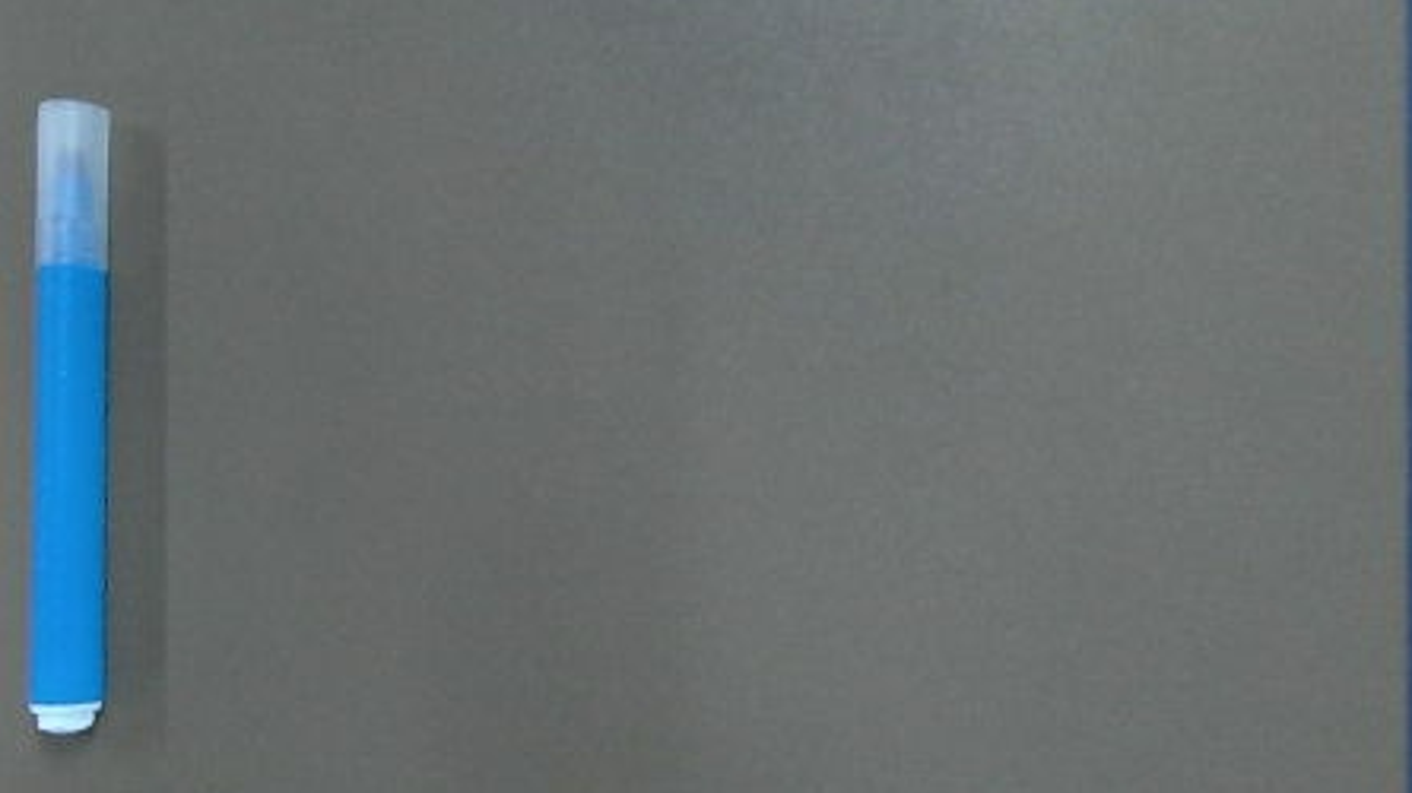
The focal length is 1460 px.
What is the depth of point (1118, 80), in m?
0.30
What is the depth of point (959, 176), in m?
0.30
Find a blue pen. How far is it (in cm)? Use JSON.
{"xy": [71, 280], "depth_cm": 31.3}
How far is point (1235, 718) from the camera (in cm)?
29.0
